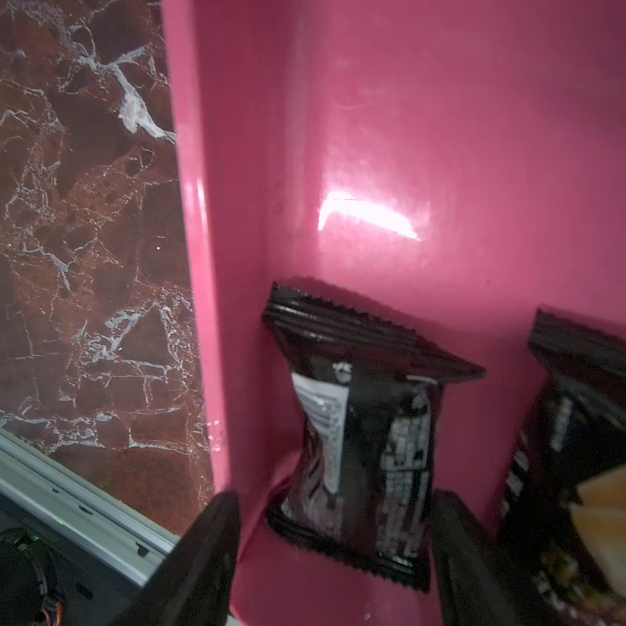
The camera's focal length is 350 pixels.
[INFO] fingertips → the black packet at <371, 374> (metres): 0.040
